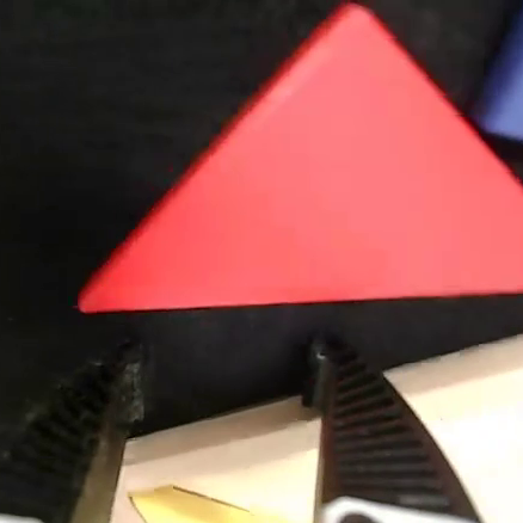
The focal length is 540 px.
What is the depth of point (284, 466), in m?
0.140
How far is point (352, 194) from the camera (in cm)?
9.8
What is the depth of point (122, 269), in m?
0.109
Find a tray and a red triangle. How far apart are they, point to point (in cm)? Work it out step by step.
Tray: at (252, 448), depth ≈ 12.8 cm
Red triangle: at (348, 203), depth ≈ 9.9 cm
Gap in the image plane ≈ 5.5 cm
Depth gap = 12.8 - 9.9 = 2.9 cm
Distance = sqrt(gap in the image plane^2 + depth gap^2) = sqrt(5.5^2 + 2.9^2) = 6.2 cm
